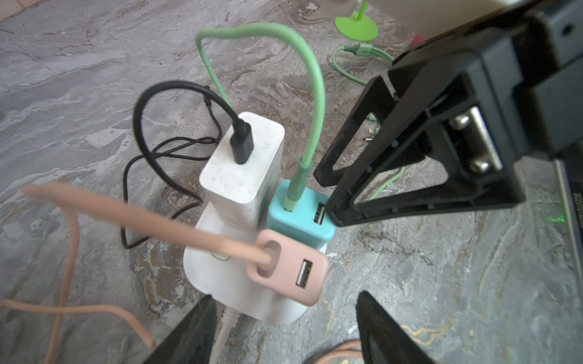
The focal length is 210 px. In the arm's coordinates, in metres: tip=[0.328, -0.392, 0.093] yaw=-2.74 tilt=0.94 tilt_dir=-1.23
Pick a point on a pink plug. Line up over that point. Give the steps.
Pink plug: at (294, 274)
Where the gripper would land: (284, 304)
Gap right in the picture ≈ 0.005 m
Gap up in the picture ≈ 0.012 m
Picture right, in the arm's axes = (cos(yaw), sin(yaw)) = (cos(-2.74), sin(-2.74)) = (-0.920, -0.391)
Picture up, in the arm's axes = (-sin(yaw), cos(yaw)) = (0.391, -0.920)
Move = gap right · picture right + gap up · picture up = 0.005 · (-0.920, -0.391) + 0.012 · (0.391, -0.920) = (0.000, -0.013) m
Target = tip + move = (0.328, -0.392) + (0.000, -0.013) = (0.328, -0.405) m
Distance to move = √(0.000² + (-0.013)²) = 0.013 m
Already lined up (within 0.02 m)? 0.013 < 0.02, so yes
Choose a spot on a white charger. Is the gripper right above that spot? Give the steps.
White charger: at (240, 186)
Where the gripper would land: (284, 304)
Gap right in the picture ≈ -0.024 m
Gap up in the picture ≈ 0.051 m
Picture right, in the arm's axes = (cos(yaw), sin(yaw)) = (cos(-2.74), sin(-2.74)) = (-0.920, -0.391)
Picture up, in the arm's axes = (-sin(yaw), cos(yaw)) = (0.391, -0.920)
Move = gap right · picture right + gap up · picture up = -0.024 · (-0.920, -0.391) + 0.051 · (0.391, -0.920) = (0.042, -0.038) m
Target = tip + move = (0.328, -0.392) + (0.042, -0.038) = (0.370, -0.430) m
Distance to move = √(0.042² + (-0.038)²) = 0.057 m
Lined up (within 0.02 m)? 0.057 ≥ 0.02, so no
